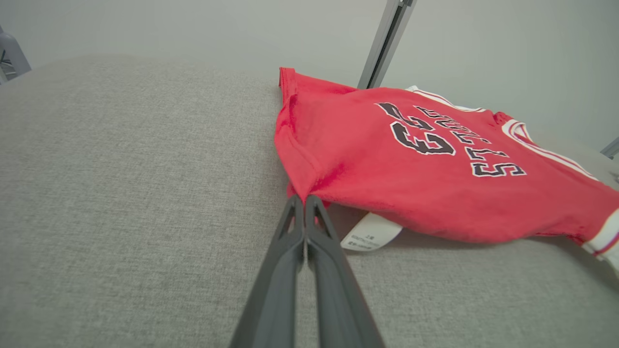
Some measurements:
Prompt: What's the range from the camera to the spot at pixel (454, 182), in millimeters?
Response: Around 186 mm.

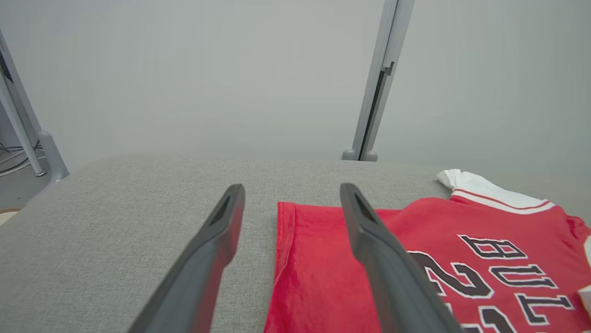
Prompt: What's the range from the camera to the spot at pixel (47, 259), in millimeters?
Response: Around 220 mm.

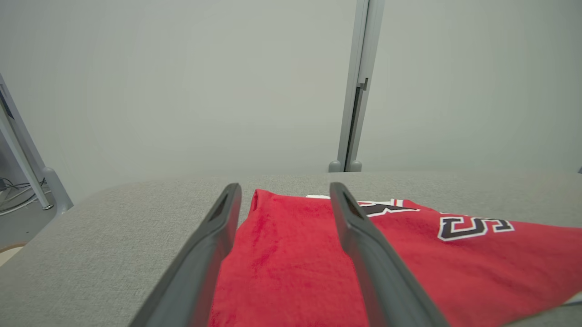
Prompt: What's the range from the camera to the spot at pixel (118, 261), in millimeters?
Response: Around 235 mm.

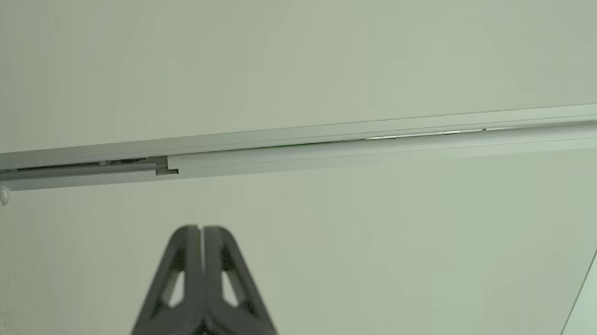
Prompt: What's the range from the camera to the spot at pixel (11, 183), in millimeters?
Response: Around 694 mm.

